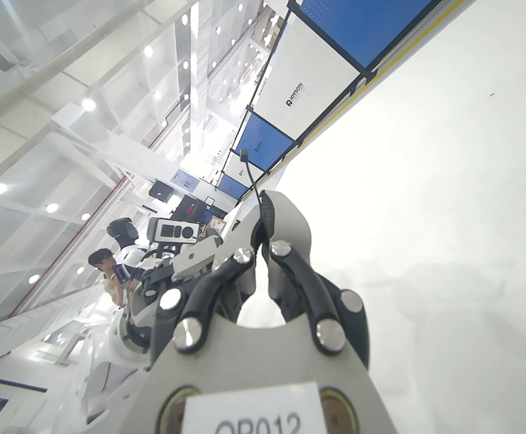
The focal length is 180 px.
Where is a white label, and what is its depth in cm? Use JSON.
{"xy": [291, 409], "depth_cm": 4.3}
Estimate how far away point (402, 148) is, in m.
0.239
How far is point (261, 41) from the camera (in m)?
5.215
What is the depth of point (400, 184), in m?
0.213
